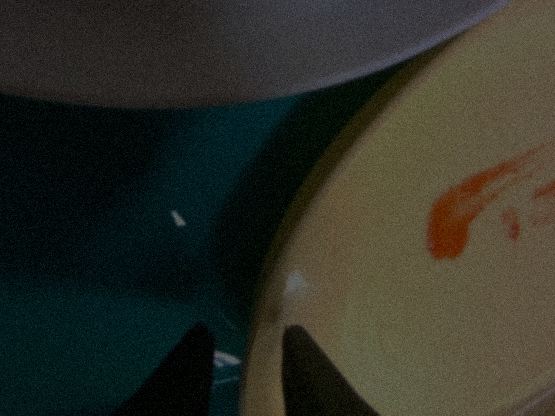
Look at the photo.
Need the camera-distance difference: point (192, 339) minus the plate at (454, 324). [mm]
-64 millimeters
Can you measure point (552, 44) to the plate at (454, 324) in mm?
96 millimeters
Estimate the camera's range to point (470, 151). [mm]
109 millimeters
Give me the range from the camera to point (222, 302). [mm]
107 millimeters
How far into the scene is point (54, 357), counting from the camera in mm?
99 millimeters
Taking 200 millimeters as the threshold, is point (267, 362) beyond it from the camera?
no
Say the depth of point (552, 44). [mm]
101 millimeters
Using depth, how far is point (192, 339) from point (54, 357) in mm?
49 millimeters
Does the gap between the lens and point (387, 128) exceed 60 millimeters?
yes
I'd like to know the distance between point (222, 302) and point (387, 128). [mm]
65 millimeters
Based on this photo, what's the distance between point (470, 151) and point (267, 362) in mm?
83 millimeters
